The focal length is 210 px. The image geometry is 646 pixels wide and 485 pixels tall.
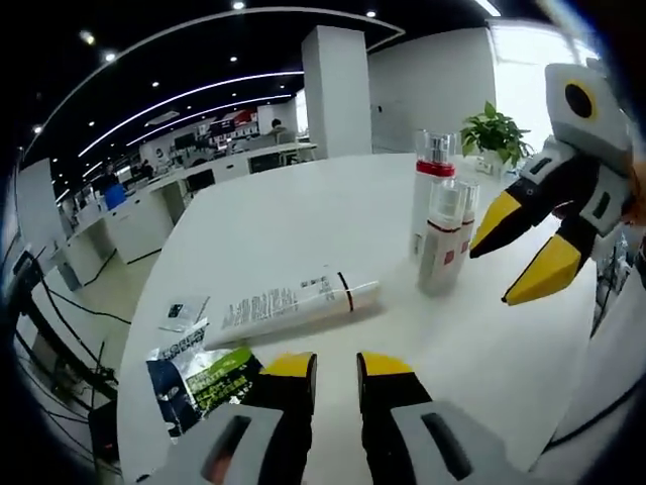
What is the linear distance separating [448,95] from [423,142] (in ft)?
8.743

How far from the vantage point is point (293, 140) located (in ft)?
10.486

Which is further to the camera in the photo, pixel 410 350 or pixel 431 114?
pixel 431 114

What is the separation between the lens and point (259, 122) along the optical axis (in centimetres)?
422.2

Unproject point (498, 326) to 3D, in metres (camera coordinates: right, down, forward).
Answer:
(0.172, 0.074, 0.163)

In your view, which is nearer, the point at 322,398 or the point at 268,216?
the point at 322,398

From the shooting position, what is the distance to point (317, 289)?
0.197 m

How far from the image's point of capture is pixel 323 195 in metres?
0.516

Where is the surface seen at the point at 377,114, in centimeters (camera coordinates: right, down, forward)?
(71.2, -226.5, 284.0)

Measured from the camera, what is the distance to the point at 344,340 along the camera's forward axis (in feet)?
0.596

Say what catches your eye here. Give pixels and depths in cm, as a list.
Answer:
- potted plant (496, 130): 64.7 cm
- green packet (210, 376): 14.5 cm
- white table (294, 231): 36.3 cm
- small card (184, 312): 21.2 cm
- white tube (294, 304): 18.7 cm

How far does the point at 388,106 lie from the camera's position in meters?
2.575

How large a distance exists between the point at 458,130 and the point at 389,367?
271.6 cm

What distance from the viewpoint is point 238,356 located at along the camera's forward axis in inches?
6.56

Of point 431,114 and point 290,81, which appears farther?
point 290,81

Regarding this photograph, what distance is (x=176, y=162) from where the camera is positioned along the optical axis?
3.490 m

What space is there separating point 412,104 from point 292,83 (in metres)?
3.511

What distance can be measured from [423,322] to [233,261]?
27.2cm
